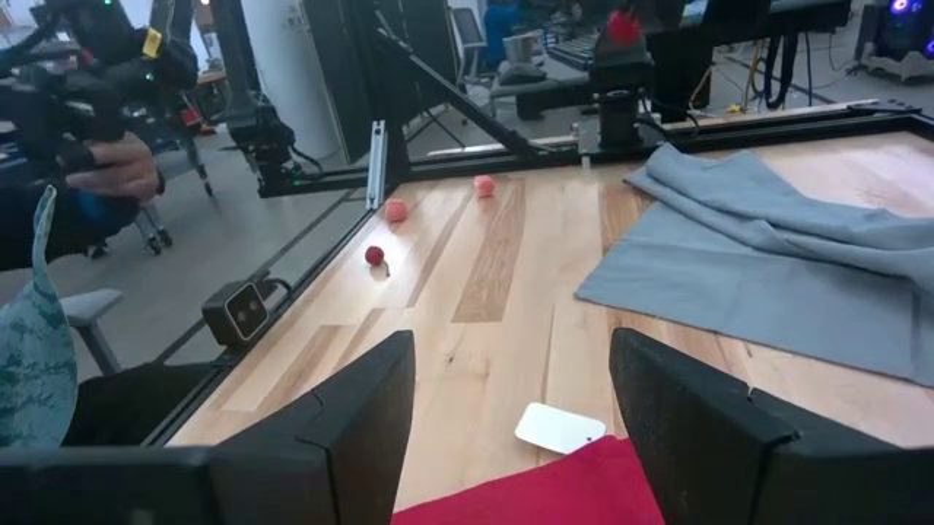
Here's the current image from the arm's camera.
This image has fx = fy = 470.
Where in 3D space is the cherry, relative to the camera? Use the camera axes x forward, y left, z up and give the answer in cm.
[54.4, 10.6, 1.2]
